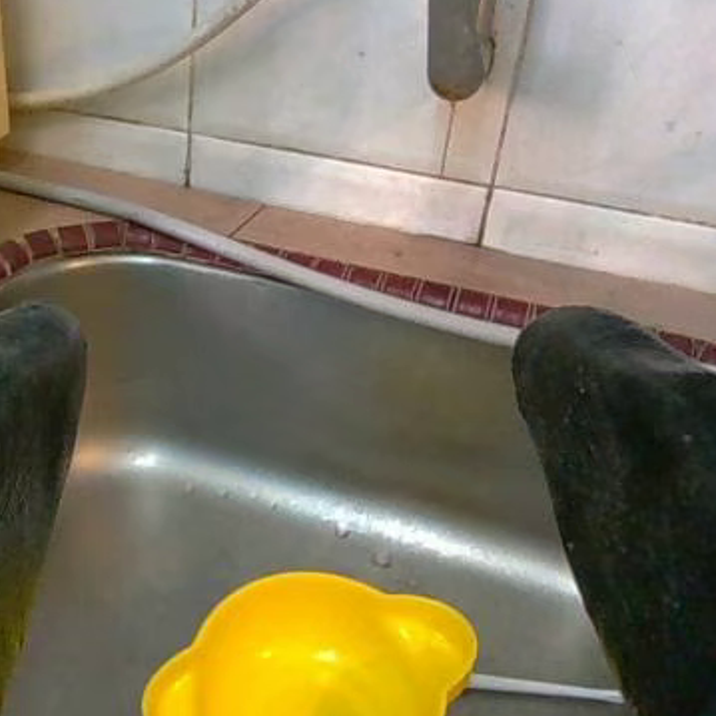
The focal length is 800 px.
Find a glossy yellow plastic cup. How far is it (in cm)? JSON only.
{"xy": [312, 675], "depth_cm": 37.0}
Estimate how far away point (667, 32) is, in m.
0.396
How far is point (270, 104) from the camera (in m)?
0.487
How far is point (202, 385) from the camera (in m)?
0.469
